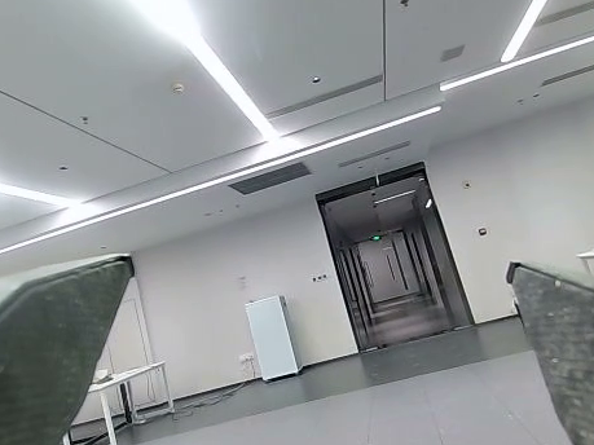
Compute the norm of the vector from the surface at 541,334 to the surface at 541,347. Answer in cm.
~0.3 centimeters
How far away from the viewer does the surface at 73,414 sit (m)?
I'd say 0.076 meters.
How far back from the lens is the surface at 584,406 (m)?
Estimated at 0.064 meters.
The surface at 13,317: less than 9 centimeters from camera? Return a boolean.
True
